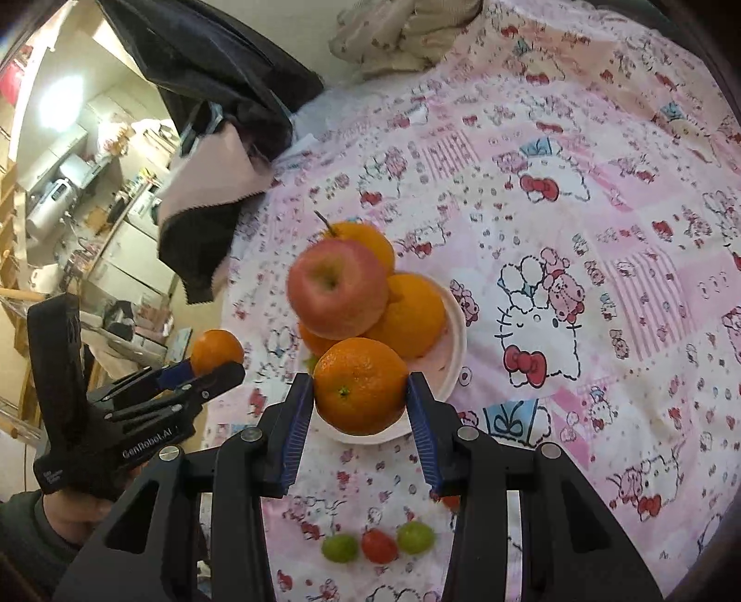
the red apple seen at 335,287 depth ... 21 cm
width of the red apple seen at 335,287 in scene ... 8 cm
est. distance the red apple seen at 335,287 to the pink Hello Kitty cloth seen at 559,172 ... 32 cm
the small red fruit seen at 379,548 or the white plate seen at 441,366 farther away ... the white plate
